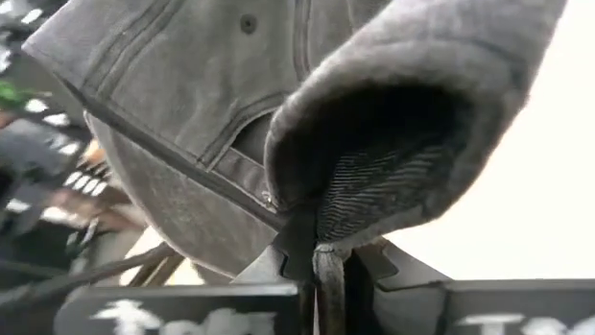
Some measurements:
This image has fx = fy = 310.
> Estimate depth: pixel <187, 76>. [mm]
The camera is 155 mm from pixel <187, 76>.
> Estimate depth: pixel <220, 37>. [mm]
The camera is 158 mm from pixel <220, 37>.
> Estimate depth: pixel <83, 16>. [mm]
The camera is 136 mm from pixel <83, 16>.
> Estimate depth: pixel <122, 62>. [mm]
The camera is 141 mm from pixel <122, 62>.
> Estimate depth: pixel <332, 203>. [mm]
The camera is 92 mm from pixel <332, 203>.
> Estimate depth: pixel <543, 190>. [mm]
The camera is 300 mm from pixel <543, 190>.
